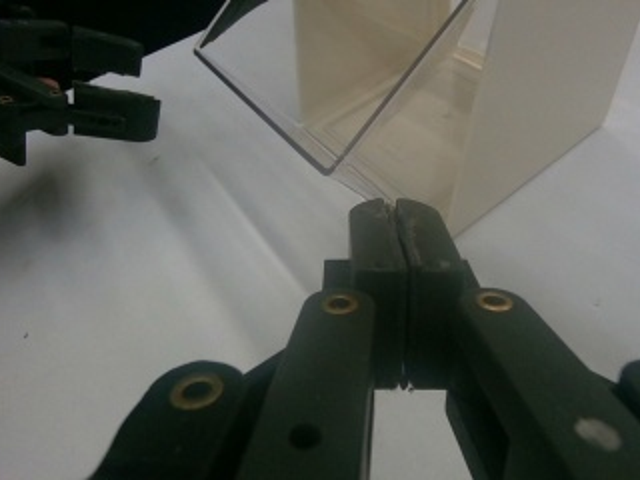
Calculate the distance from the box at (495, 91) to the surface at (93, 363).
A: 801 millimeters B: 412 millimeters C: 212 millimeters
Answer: C: 212 millimeters
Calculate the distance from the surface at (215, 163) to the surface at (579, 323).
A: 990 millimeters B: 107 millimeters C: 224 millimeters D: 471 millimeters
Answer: C: 224 millimeters
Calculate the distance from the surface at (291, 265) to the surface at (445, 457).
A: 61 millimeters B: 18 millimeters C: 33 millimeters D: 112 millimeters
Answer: D: 112 millimeters
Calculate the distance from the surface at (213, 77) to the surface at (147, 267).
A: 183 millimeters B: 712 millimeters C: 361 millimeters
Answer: A: 183 millimeters
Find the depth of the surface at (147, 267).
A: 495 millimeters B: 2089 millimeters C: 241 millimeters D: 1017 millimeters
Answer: C: 241 millimeters
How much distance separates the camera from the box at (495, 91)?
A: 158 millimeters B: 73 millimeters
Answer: A: 158 millimeters
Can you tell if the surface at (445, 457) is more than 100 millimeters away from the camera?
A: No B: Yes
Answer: B: Yes
